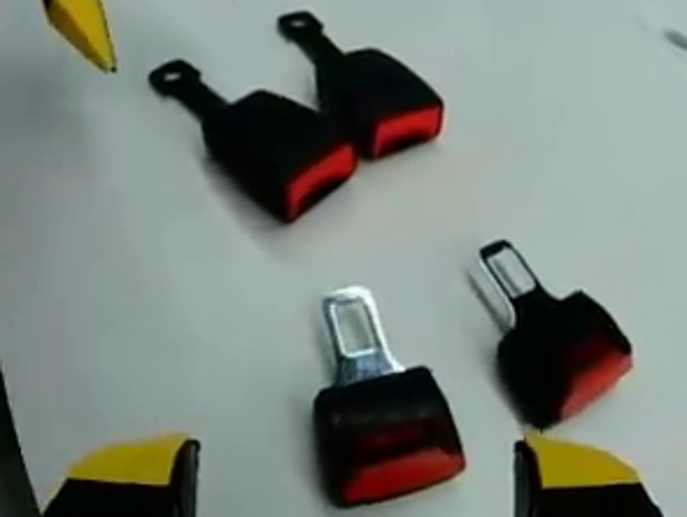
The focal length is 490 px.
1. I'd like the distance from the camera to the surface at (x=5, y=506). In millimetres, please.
Around 163 millimetres
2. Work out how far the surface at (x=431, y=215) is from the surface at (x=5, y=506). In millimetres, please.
Around 257 millimetres
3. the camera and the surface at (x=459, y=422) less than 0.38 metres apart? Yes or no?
Yes
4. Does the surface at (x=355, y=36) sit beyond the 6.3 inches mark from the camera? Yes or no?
Yes
